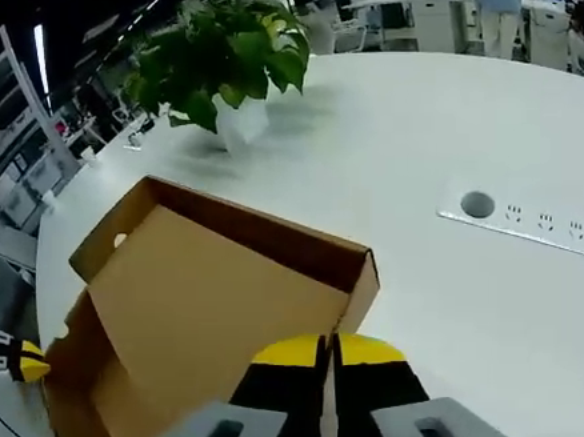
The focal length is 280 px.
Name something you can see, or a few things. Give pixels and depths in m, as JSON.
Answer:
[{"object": "socket strip", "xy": [547, 229], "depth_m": 0.210}, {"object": "potted plant", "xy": [222, 63], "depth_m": 0.405}, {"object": "lid", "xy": [207, 283], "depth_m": 0.212}]

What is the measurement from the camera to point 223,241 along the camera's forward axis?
9.32 inches

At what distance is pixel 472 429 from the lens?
0.133 feet

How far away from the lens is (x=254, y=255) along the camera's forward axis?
0.703ft

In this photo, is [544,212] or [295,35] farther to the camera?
[295,35]

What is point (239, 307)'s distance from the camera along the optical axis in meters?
0.188

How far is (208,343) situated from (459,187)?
0.314 metres

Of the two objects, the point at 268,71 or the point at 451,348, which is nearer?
the point at 451,348

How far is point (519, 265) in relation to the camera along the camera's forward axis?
20.4 centimetres

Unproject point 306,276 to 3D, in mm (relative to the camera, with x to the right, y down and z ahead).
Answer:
(9, 39, 186)

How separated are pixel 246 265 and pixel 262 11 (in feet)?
1.400

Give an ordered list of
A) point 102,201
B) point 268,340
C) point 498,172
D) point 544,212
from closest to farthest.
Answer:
1. point 268,340
2. point 544,212
3. point 498,172
4. point 102,201

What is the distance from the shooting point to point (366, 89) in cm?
56.8

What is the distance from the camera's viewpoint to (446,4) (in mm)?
1781

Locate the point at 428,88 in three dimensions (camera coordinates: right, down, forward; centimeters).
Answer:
(28.0, -27.5, 49.4)

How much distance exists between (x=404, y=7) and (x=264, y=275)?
15.472 feet

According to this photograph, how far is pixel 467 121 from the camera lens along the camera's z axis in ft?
1.237

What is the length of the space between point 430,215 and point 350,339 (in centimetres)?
23.4
